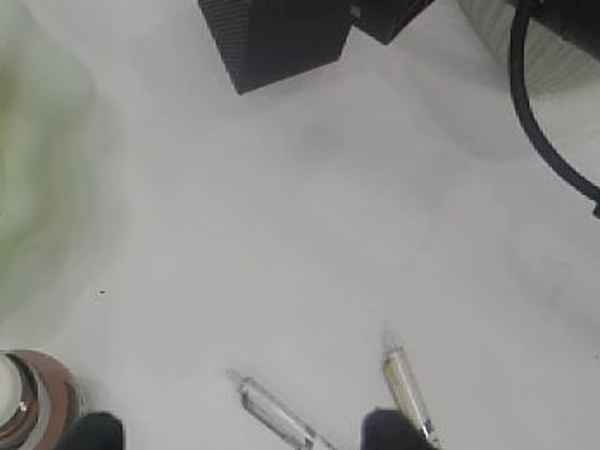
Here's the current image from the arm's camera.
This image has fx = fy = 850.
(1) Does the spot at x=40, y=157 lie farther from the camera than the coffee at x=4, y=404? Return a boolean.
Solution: True
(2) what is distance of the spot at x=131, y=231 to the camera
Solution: I'd estimate 50.3cm.
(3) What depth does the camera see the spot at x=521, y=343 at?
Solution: Somewhere near 51.3cm.
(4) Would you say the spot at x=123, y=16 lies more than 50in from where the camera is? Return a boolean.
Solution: False
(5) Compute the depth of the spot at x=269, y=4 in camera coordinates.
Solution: I'd estimate 44.3cm.
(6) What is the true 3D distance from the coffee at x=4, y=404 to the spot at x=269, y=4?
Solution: Straight line: 24.5cm.
